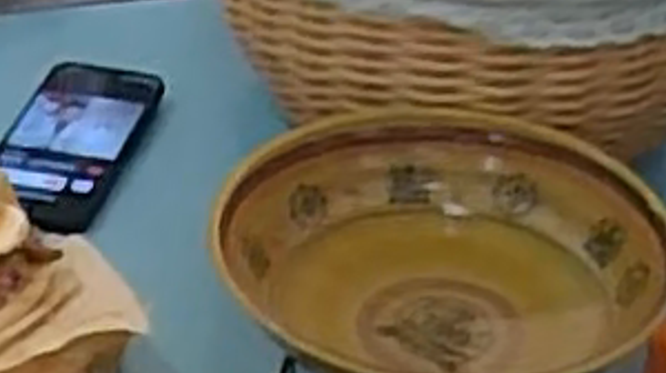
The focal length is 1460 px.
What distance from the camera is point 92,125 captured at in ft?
2.840

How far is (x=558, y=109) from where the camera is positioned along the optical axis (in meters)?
0.779

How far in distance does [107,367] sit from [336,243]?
0.160 m

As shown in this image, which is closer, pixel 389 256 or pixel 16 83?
pixel 389 256

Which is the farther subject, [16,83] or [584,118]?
[16,83]

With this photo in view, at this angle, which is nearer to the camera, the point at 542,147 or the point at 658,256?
the point at 658,256

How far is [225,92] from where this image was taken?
920mm

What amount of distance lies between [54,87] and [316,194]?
0.237m

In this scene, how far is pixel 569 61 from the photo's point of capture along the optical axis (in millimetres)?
760

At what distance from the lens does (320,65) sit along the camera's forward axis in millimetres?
801

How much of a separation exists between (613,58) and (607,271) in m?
0.126

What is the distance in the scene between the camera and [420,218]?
29.67 inches

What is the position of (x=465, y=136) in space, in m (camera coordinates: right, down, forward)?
(0.068, -0.026, 0.753)

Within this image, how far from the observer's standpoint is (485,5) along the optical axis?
0.736 m

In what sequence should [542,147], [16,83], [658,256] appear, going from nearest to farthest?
[658,256] → [542,147] → [16,83]

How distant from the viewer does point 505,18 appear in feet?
2.421

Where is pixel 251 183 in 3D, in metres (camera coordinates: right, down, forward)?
(-0.039, -0.002, 0.697)

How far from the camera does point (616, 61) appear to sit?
0.766 m

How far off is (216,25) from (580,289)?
1.165 ft

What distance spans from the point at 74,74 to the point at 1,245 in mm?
289

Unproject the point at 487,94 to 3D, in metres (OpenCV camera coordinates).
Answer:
(0.081, -0.048, 0.768)

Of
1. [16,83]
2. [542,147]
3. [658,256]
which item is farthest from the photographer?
[16,83]

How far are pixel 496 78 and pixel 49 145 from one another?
0.875ft
